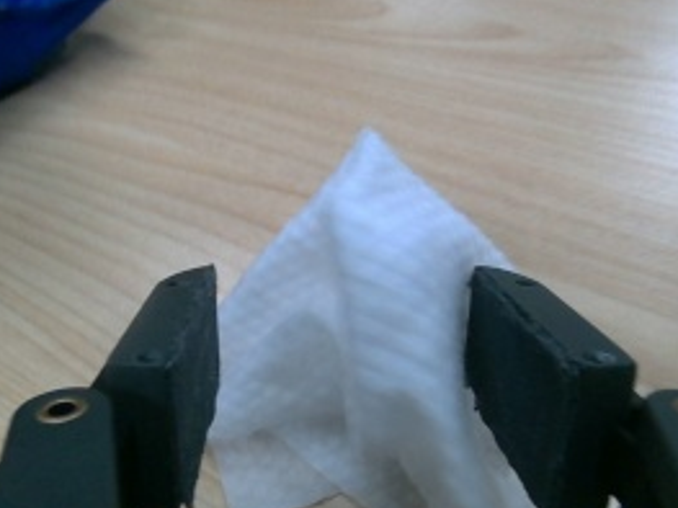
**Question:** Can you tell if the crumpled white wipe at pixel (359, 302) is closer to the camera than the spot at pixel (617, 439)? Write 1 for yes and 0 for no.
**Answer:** 0

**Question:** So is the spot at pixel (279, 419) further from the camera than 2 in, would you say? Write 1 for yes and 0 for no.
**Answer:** 1

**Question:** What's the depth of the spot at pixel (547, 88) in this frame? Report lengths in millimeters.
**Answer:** It's 186 mm away.

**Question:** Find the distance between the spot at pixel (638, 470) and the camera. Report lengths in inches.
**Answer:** Roughly 3 in from the viewpoint.

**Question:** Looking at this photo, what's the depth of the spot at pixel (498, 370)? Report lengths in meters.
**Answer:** 0.09 m, roughly.

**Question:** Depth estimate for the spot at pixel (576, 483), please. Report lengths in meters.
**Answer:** 0.07 m from the camera.

